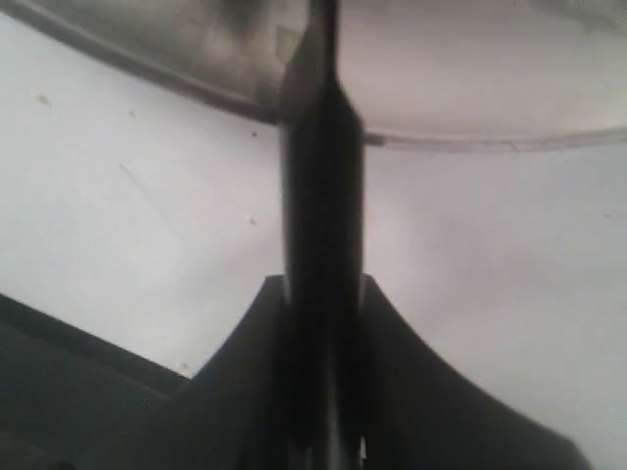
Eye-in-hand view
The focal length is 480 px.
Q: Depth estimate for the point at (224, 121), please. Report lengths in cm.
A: approximately 11.7 centimeters
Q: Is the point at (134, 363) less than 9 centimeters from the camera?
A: no
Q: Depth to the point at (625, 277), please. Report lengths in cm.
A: approximately 16.4 centimeters
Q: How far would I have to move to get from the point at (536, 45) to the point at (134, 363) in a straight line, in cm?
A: approximately 17.0 centimeters
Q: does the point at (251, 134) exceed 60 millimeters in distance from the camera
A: yes
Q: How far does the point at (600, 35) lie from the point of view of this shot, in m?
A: approximately 0.107 meters
